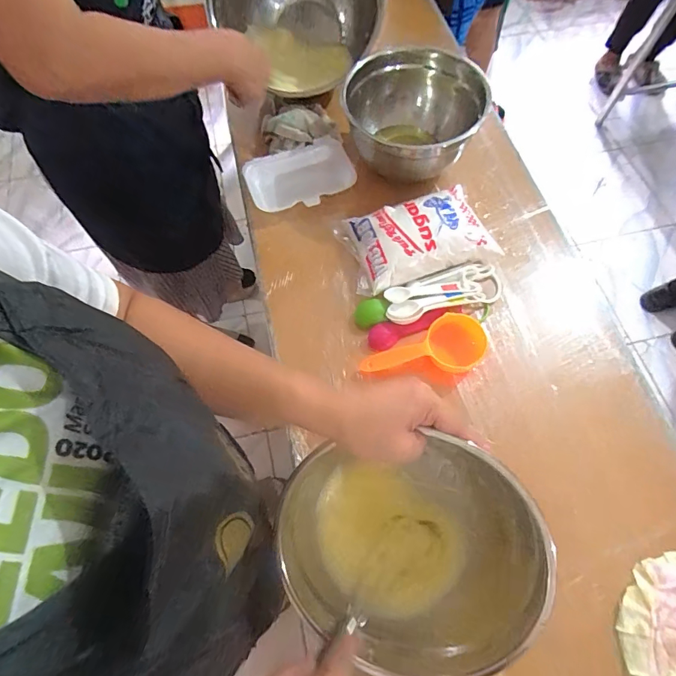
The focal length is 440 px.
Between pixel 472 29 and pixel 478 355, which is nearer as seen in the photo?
pixel 478 355

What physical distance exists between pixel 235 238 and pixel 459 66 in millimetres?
671

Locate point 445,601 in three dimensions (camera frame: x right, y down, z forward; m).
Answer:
(0.110, 0.269, 0.446)

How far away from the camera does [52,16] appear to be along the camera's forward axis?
403 millimetres

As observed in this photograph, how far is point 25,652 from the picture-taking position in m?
0.165

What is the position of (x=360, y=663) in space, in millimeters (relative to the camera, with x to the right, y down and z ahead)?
(20, 293, 394)

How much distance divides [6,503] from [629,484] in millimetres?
596

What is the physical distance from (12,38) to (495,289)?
23.90 inches

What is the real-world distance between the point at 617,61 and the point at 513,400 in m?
1.908

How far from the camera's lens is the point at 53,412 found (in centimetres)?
20.7

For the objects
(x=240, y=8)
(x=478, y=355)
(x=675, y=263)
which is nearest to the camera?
(x=478, y=355)

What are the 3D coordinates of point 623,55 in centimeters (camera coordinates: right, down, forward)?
(111.3, -110.1, 170.4)

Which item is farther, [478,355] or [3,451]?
[478,355]

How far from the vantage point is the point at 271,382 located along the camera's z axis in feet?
1.144

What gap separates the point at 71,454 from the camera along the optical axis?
0.210m

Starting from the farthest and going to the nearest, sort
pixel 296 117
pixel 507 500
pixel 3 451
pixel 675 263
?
pixel 675 263, pixel 296 117, pixel 507 500, pixel 3 451

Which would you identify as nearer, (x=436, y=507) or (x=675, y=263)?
(x=436, y=507)

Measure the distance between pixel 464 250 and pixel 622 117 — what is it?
1604 millimetres

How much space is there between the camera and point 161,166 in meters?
0.668

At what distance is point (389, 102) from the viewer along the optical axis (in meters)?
0.705

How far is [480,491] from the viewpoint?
0.466 metres

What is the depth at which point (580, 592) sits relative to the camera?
18.79 inches

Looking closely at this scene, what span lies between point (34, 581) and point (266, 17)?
2.975ft
